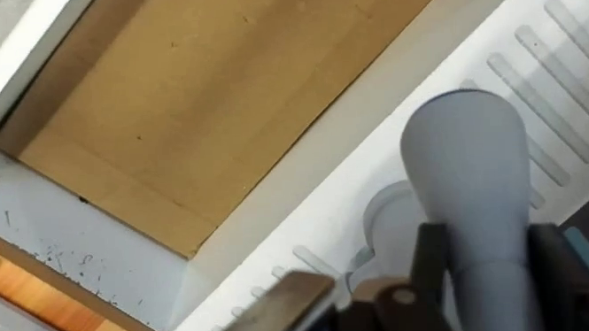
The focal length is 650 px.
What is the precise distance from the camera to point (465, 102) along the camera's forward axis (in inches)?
7.42

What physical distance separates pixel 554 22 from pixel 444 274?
0.707 feet

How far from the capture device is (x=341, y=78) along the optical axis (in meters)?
0.428

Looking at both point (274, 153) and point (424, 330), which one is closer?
point (424, 330)

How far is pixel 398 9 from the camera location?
0.409 metres

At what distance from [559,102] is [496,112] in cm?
15.8

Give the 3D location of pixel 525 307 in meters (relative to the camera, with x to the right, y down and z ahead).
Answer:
(0.053, 0.033, 0.143)

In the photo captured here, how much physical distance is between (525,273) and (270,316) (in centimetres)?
6.5

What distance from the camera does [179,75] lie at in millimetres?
420

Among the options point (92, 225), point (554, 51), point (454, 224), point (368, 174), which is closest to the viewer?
point (454, 224)

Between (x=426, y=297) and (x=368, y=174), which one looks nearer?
(x=426, y=297)

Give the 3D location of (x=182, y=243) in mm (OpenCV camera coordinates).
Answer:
(-78, 56, 477)

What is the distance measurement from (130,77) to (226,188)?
0.097m

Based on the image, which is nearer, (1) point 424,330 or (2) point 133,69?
(1) point 424,330

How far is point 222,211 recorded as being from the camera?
1.540 ft

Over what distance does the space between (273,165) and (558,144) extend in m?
0.197

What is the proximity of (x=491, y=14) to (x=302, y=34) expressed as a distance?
13.8cm

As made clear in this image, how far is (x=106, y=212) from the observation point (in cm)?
46.2

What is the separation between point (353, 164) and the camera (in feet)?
1.124

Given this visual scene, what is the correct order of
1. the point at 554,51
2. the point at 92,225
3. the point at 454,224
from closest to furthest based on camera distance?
the point at 454,224
the point at 554,51
the point at 92,225

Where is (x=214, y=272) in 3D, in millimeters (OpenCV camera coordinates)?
(-48, 66, 408)

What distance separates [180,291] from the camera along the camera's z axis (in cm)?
44.7

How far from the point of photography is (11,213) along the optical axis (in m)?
0.402
